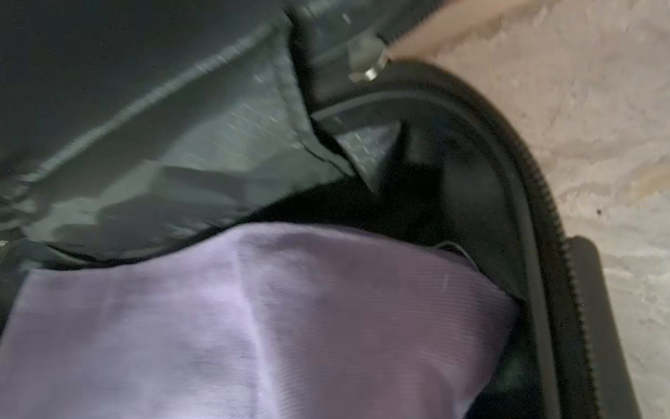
Depth estimate for the point at (x=236, y=15), please.
[1] 8.1 cm
[2] 11.5 cm
2

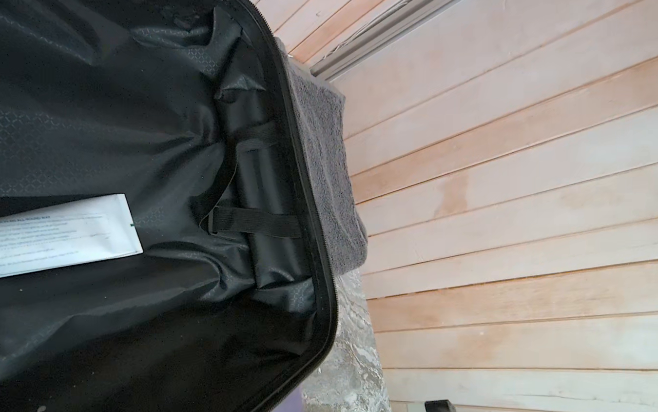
Depth estimate for the point at (x=520, y=147), please.
[1] 39.2 cm
[2] 59.4 cm
[3] 136.1 cm
[4] 89.9 cm
2

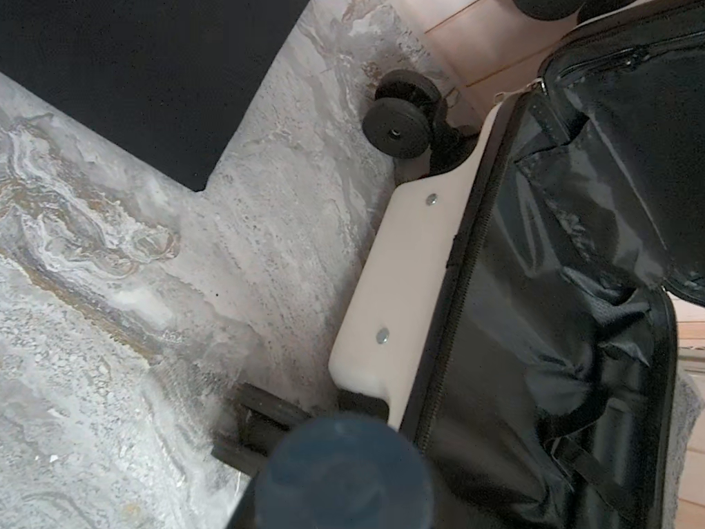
Depth estimate for the point at (x=542, y=280), please.
[1] 31.1 cm
[2] 51.2 cm
2

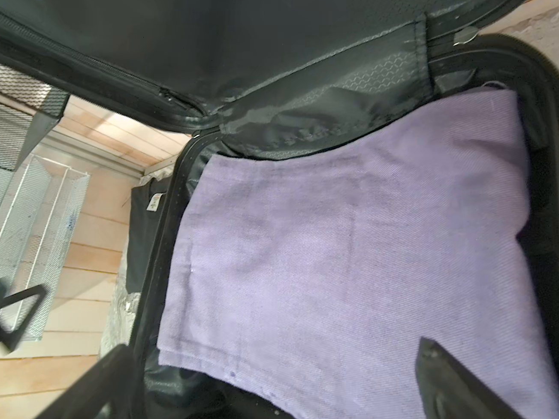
Depth estimate for the point at (x=278, y=257), please.
[1] 18.7 cm
[2] 28.9 cm
[3] 44.7 cm
2

